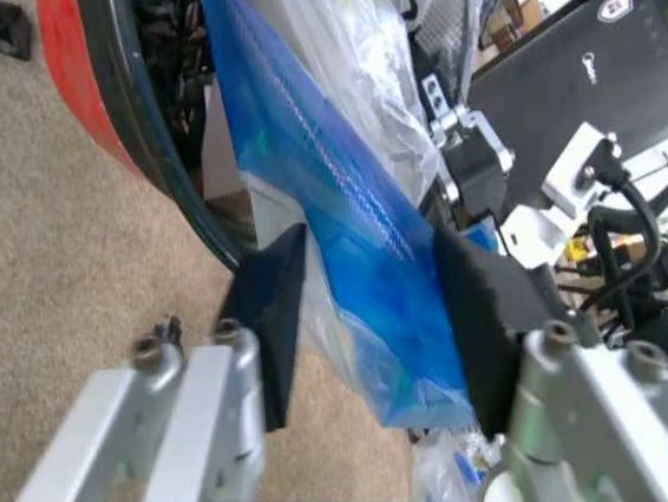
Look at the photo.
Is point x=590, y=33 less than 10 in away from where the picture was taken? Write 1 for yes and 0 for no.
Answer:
0
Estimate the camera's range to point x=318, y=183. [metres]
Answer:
about 0.138 m
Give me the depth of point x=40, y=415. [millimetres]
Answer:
about 346 mm
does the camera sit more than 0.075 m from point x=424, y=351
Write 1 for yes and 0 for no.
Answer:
1
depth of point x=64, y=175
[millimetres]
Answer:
about 427 mm
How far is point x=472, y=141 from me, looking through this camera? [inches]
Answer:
about 9.6 in
